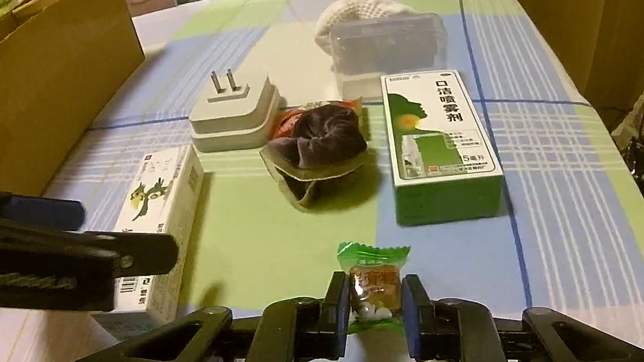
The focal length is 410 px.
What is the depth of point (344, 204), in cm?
23.2
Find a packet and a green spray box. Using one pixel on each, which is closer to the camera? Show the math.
Packet: at (371, 267), depth ~ 14.2 cm
Green spray box: at (446, 170), depth ~ 20.2 cm
Comparison: 14.2 < 20.2
Answer: packet
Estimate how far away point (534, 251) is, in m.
0.20
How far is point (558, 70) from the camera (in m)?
0.32
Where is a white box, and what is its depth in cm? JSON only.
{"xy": [160, 201], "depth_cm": 20.9}
